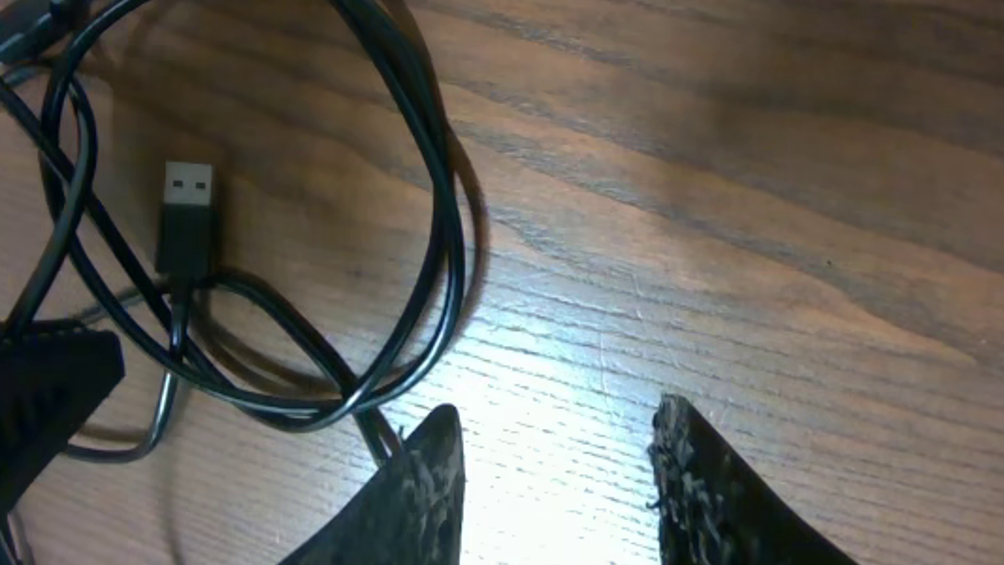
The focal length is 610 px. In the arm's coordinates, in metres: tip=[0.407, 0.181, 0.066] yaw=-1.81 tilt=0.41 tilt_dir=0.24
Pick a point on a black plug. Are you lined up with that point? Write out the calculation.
Black plug: pixel (42, 16)
Going straight down, the gripper lands at: (599, 356)
Error right in the image ~ -0.168 m
Error up in the image ~ 0.098 m
Image right, in the arm's axes = (cos(yaw), sin(yaw)) = (cos(-1.81), sin(-1.81)) = (-0.237, -0.972)
Image up, in the arm's axes = (-sin(yaw), cos(yaw)) = (0.972, -0.237)
Move = error right * image right + error up * image up = -0.168 * (-0.237, -0.972) + 0.098 * (0.972, -0.237) = (0.135, 0.140) m
New position = tip + move = (0.407, 0.181) + (0.135, 0.140) = (0.542, 0.321) m
Distance to move = sqrt(0.135**2 + 0.140**2) = 0.194 m
Lined up (within 0.02 m)? 0.194 >= 0.02, so no
